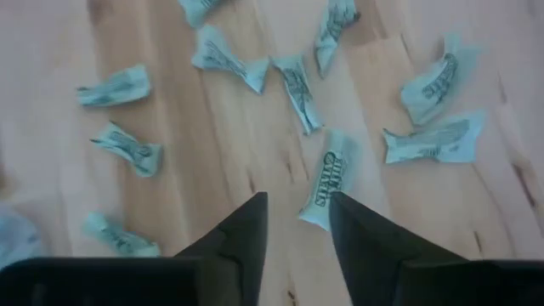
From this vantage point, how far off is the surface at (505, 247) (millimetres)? 162 millimetres
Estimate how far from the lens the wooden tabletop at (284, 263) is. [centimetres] 17.6 centimetres
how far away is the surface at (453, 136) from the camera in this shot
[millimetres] 161 millimetres
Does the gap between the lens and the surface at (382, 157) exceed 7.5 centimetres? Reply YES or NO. YES
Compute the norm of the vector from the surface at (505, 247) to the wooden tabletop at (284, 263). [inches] 5.2 inches
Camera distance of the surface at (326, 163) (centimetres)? 17.3 centimetres
